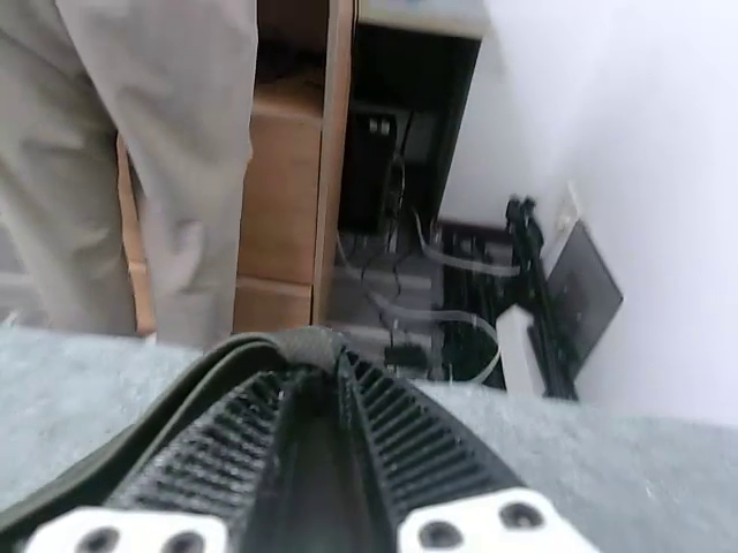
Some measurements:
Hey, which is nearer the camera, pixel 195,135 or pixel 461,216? Pixel 195,135, by the look of it.
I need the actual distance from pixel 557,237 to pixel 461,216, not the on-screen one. Best guess: 0.279m.
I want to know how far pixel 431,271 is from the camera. Its depth is about 1.402m.
